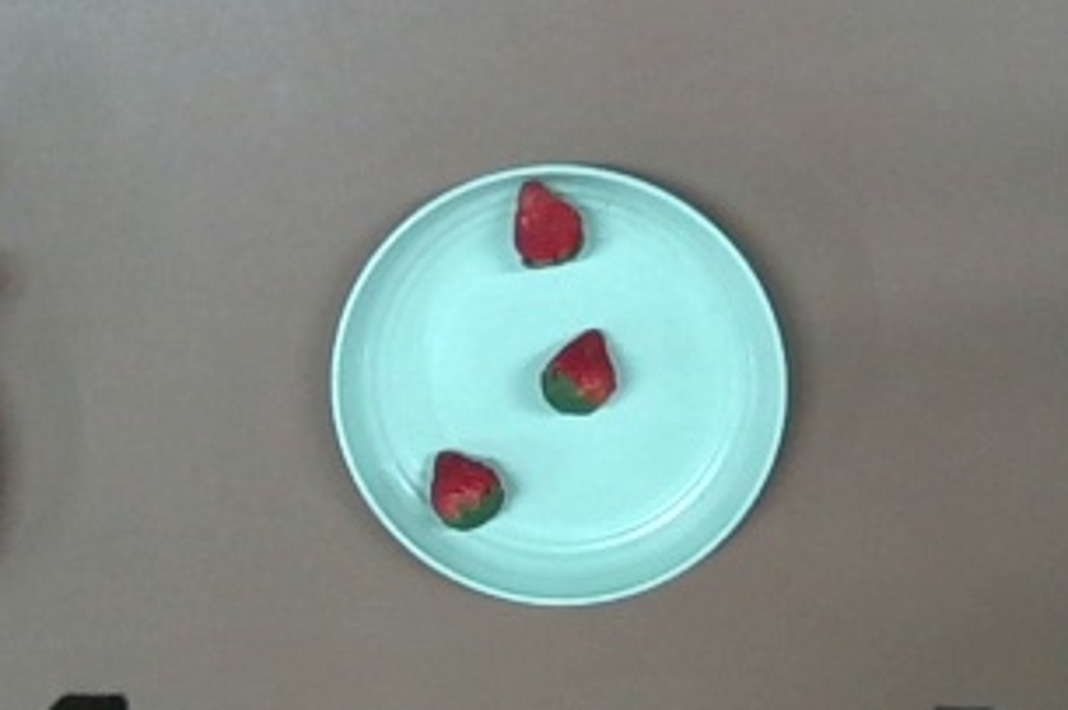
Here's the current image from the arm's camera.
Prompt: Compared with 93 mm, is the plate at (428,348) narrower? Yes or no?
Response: no

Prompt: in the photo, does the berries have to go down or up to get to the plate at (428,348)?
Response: down

